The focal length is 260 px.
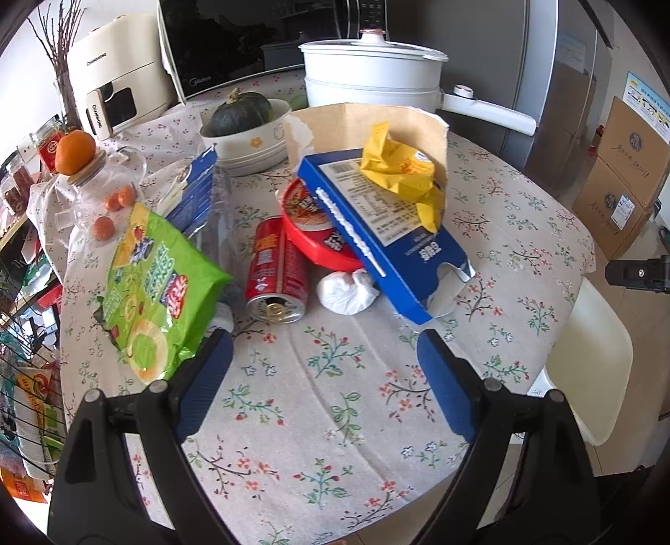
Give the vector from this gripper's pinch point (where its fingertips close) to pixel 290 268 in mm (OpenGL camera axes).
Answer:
(-26, 31, -71)

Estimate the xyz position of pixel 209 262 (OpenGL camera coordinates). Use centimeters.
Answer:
(-8.4, 0.1, -17.6)

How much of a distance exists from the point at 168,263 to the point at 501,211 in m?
0.40

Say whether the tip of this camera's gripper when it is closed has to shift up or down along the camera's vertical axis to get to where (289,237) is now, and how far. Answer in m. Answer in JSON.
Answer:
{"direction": "up", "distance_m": 0.057}

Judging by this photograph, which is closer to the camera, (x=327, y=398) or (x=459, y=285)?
(x=327, y=398)

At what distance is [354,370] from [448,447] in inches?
4.05

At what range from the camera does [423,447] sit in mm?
146

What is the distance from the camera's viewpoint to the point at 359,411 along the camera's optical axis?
17.1 cm

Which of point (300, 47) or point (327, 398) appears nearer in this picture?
point (327, 398)

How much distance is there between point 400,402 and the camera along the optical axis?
17.1 cm

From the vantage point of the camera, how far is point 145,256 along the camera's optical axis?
0.698 ft

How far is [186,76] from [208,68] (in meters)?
0.04

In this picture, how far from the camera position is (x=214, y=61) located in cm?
32.4

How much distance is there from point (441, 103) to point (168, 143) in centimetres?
52.1

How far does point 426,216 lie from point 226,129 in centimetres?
29.5

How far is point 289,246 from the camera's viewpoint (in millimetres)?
214

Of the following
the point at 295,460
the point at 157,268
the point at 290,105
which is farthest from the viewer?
the point at 290,105

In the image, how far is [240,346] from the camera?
0.688 ft

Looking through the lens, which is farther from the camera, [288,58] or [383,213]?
[288,58]

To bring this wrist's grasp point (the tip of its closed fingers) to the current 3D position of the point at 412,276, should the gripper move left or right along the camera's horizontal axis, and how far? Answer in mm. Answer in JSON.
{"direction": "right", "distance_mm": 67}

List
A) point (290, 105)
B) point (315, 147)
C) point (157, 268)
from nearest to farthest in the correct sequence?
point (157, 268) → point (315, 147) → point (290, 105)

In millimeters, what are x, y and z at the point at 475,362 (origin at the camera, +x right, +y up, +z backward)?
(128, -84, -180)

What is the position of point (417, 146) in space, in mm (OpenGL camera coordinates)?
(95, 119, -230)

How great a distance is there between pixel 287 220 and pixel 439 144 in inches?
6.26

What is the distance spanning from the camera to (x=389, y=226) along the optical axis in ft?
0.67

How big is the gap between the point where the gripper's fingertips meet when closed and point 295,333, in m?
0.09

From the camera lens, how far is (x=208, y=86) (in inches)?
13.97
